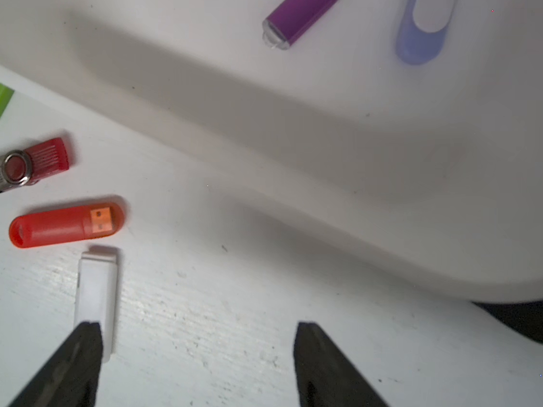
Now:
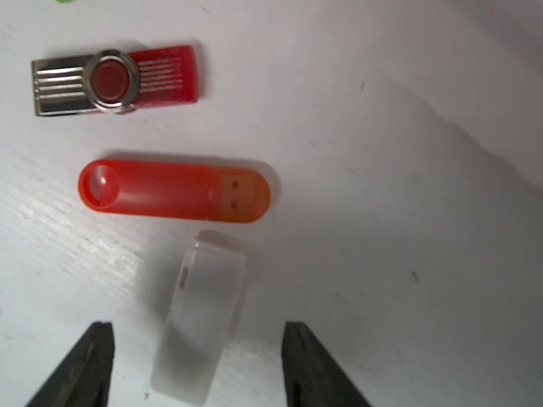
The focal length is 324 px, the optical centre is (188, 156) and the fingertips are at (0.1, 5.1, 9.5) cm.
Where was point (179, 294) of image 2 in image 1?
[78, 291]
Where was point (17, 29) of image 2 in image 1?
out of view
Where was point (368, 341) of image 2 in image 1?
[205, 298]
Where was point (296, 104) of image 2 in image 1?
[129, 156]
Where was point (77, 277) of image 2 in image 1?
[21, 294]
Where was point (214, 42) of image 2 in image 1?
[76, 129]
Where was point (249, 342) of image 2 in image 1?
[131, 315]
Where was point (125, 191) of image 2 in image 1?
[36, 232]
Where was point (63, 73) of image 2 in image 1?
out of view
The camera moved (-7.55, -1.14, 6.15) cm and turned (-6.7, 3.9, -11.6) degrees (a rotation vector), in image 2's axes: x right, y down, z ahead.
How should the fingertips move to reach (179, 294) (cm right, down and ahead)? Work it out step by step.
In image 1: (78, 291)
Lens distortion: small
Corrected for the turn = (78, 291) rotated by (6.7, -3.9, 11.6) degrees = (36, 225)
Parallax in x = 36 - 179 = -143 px
Pixels from centre = 36 - 188 = -152 px
Depth = (focal length × move right - pixels from centre × move ahead) / parallax = (324 × (-7.55) - (-152) × 6.15) / (-143) = (-2446.2 - (-934.8)) / (-143) = -1511.4 / (-143) = 10.6 cm
Right of the camera ≈ -0.3 cm
Down from the camera ≈ 4.2 cm
From the fingertips = (right, down, depth) - fingertips = (-0.3, 4.2, 10.6) - (0.1, 5.1, 9.5) = (-0.4, -0.9, 1.1) cm
If I closed now, would that point be between the fingertips? maybe
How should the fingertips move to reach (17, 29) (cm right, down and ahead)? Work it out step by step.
In image 1: out of view, so can't triangulate
Depth ≈ 11.0 cm
Right of the camera ≈ -5.8 cm
Down from the camera ≈ -4.0 cm
From the fingertips = (right, down, depth) - fingertips = (-5.8, -4.0, 11.0) - (0.1, 5.1, 9.5) = (-5.9, -9.1, 1.5) cm
If I closed now, would that point be between the fingertips? no
